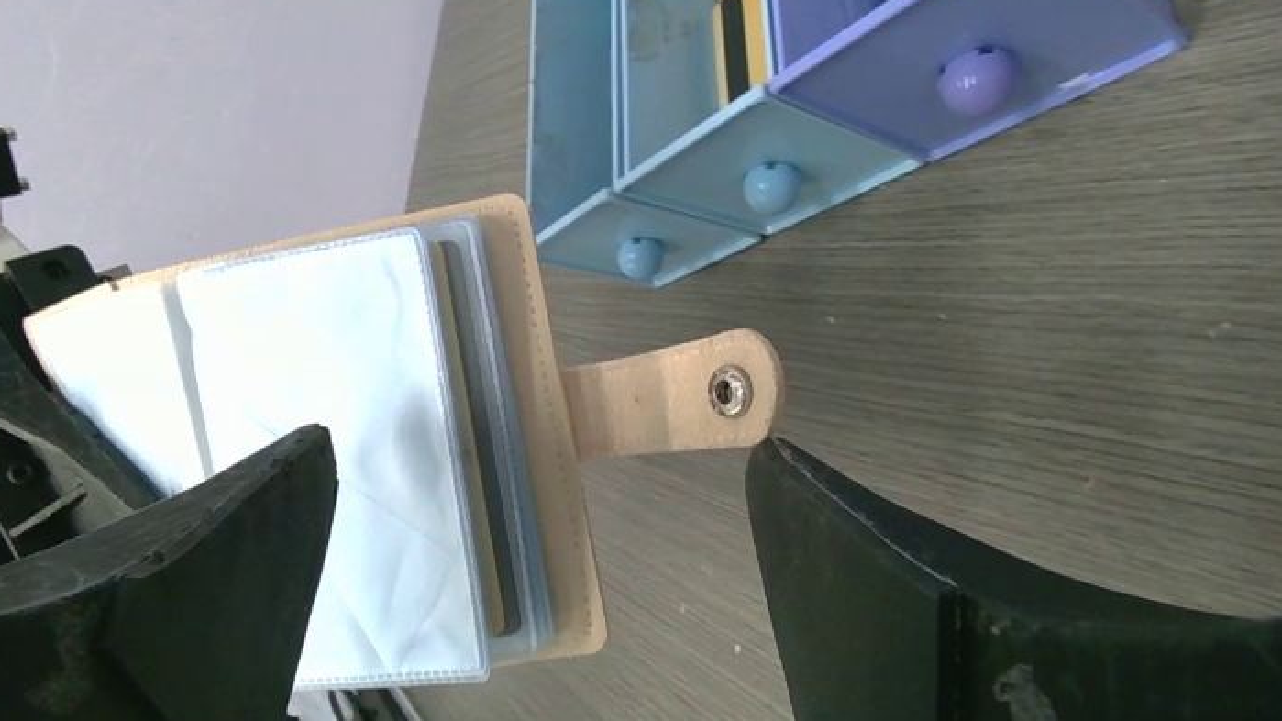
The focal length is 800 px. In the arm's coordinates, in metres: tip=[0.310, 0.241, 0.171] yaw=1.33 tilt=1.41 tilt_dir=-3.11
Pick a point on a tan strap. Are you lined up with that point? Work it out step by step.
Tan strap: pixel (679, 399)
Spot straight below the gripper: (1018, 522)
Offset right in the picture ≈ 0.006 m (measured in the arm's xy plane; from this camera angle, the point appears left of the landing spot)
Offset up in the picture ≈ 0.014 m
Picture right, in the arm's axes = (cos(yaw), sin(yaw)) = (cos(1.33), sin(1.33)) = (0.238, 0.971)
Picture up, in the arm's axes = (-sin(yaw), cos(yaw)) = (-0.971, 0.238)
Move = offset right · picture right + offset up · picture up = 0.006 · (0.238, 0.971) + 0.014 · (-0.971, 0.238) = (-0.012, 0.009) m
Target = tip + move = (0.310, 0.241) + (-0.012, 0.009) = (0.298, 0.250) m
Distance to move = √((-0.012)² + 0.009²) = 0.015 m
Lined up (within 0.02 m)? 0.015 < 0.02, so yes
